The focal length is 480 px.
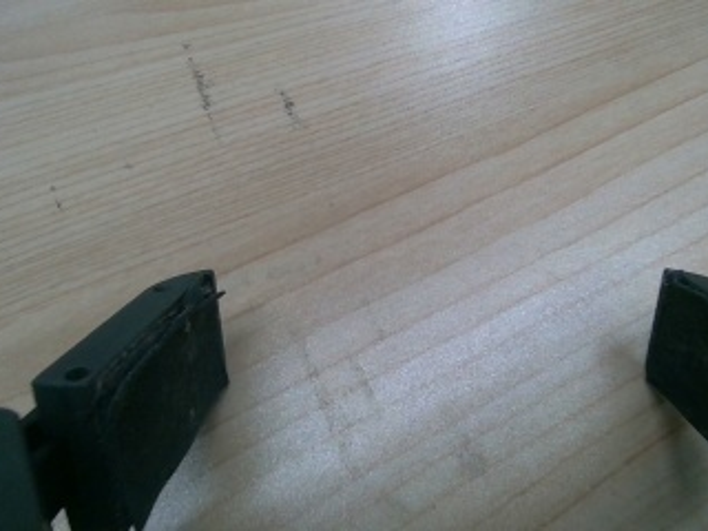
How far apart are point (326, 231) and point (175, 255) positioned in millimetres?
36

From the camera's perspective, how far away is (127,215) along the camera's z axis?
12.2 centimetres

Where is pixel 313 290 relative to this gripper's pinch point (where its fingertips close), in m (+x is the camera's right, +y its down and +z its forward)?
(-0.026, -0.002, -0.004)

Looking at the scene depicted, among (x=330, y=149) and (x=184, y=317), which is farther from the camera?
(x=330, y=149)

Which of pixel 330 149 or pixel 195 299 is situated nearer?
pixel 195 299

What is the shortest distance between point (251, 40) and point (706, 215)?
0.443 ft

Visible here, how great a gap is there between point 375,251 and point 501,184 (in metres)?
0.037

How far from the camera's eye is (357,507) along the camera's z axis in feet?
0.287

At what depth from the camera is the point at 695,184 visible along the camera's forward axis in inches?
4.49

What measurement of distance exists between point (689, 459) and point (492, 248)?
56mm

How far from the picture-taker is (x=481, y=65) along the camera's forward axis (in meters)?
0.138

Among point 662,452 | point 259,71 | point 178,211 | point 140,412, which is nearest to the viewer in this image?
point 140,412

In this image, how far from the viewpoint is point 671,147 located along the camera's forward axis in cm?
12.0

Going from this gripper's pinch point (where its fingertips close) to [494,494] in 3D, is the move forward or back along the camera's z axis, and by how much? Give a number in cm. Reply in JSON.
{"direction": "back", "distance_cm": 2.6}

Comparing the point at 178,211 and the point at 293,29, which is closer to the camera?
the point at 178,211

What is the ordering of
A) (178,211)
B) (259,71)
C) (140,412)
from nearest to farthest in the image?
1. (140,412)
2. (178,211)
3. (259,71)

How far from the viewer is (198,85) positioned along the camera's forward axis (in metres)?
0.141

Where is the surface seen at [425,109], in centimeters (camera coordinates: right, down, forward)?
(2.0, -4.3, 13.1)

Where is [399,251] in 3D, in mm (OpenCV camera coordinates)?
(11, -3, 112)

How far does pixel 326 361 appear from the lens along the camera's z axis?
101 millimetres

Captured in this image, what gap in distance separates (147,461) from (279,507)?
32 mm

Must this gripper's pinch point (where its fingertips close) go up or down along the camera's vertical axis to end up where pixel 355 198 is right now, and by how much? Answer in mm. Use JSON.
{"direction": "up", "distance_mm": 24}

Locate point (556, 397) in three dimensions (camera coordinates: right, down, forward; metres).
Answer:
(0.041, 0.026, 0.094)

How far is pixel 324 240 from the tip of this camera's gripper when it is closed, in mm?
27

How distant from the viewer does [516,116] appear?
128mm

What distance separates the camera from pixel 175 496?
91 mm

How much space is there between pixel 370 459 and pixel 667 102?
0.122 m
